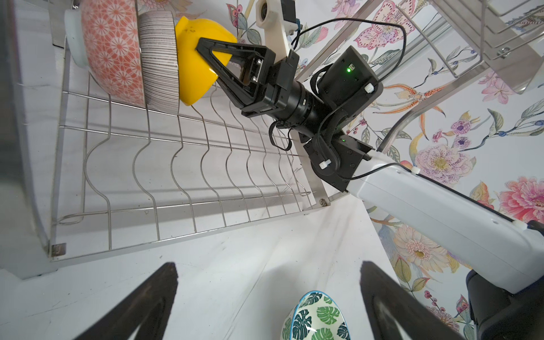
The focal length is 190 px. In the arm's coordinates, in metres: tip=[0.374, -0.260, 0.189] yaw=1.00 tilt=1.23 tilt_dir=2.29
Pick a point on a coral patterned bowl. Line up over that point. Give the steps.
Coral patterned bowl: pixel (108, 17)
Spot straight below the gripper: (167, 301)
Gap right in the image ≈ -0.141 m
Gap up in the image ≈ 0.179 m
Image right, in the arm's axes = (cos(yaw), sin(yaw)) = (cos(1.00), sin(1.00)) = (0.540, 0.841)
Image up, in the arm's axes = (-sin(yaw), cos(yaw)) = (-0.841, 0.540)
Move = gap right × image right + gap up × image up = -0.141 × (0.540, 0.841) + 0.179 × (-0.841, 0.540) = (-0.227, -0.022) m
Goal = tip + move = (0.374, -0.260) + (-0.227, -0.022) = (0.147, -0.282) m
Length of the move = √((-0.227)² + (-0.022)²) = 0.228 m
Lined up before the move (within 0.02 m)? 0.228 ≥ 0.02, so no
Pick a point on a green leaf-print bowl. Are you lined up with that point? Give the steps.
Green leaf-print bowl: pixel (314, 321)
Spot straight below the gripper: (167, 301)
Gap right in the image ≈ 0.213 m
Gap up in the image ≈ -0.015 m
Image right, in the arm's axes = (cos(yaw), sin(yaw)) = (cos(1.00), sin(1.00)) = (0.540, 0.841)
Image up, in the arm's axes = (-sin(yaw), cos(yaw)) = (-0.841, 0.540)
Move = gap right × image right + gap up × image up = 0.213 × (0.540, 0.841) + (-0.015) × (-0.841, 0.540) = (0.128, 0.171) m
Goal = tip + move = (0.374, -0.260) + (0.128, 0.171) = (0.502, -0.089) m
Length of the move = √(0.128² + 0.171²) = 0.214 m
Lined up (within 0.02 m)? 0.214 ≥ 0.02, so no
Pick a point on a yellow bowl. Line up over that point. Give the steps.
Yellow bowl: pixel (197, 74)
Spot straight below the gripper: (167, 301)
Gap right in the image ≈ -0.061 m (as if seen from straight overhead; perspective puts the point's pixel right of the landing spot)
Gap up in the image ≈ 0.193 m
Image right, in the arm's axes = (cos(yaw), sin(yaw)) = (cos(1.00), sin(1.00)) = (0.540, 0.841)
Image up, in the arm's axes = (-sin(yaw), cos(yaw)) = (-0.841, 0.540)
Move = gap right × image right + gap up × image up = -0.061 × (0.540, 0.841) + 0.193 × (-0.841, 0.540) = (-0.195, 0.053) m
Goal = tip + move = (0.374, -0.260) + (-0.195, 0.053) = (0.179, -0.207) m
Length of the move = √((-0.195)² + 0.053²) = 0.202 m
Lined up before the move (within 0.02 m)? 0.202 ≥ 0.02, so no
